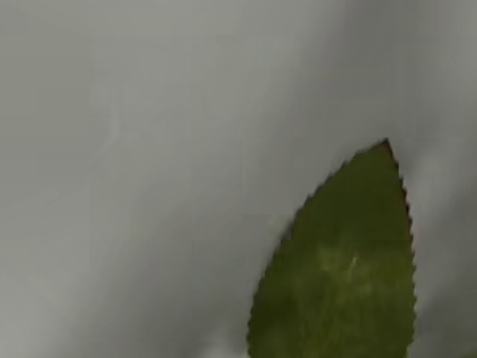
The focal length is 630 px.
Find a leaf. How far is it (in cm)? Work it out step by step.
Position in the image: (340, 306)
Endpoints: (261, 281), (412, 275)
Apparent size = √((412 − 261)² + (281 − 275)²) = 151 px
Real size ≈ 3.3 cm
Distance = focal length × real size / apparent size = 630 × 3.3 / 151 = 13.8 cm
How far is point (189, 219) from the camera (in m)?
0.121
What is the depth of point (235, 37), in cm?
11.0
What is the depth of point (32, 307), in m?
0.121
